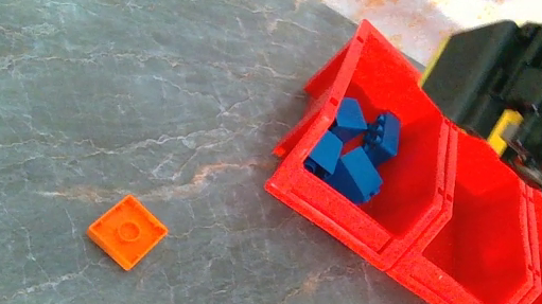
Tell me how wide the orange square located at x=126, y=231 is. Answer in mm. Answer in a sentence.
The estimated width of the orange square located at x=126, y=231 is 34 millimetres.
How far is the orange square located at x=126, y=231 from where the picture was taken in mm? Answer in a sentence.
In camera coordinates, the orange square located at x=126, y=231 has a depth of 240 millimetres.
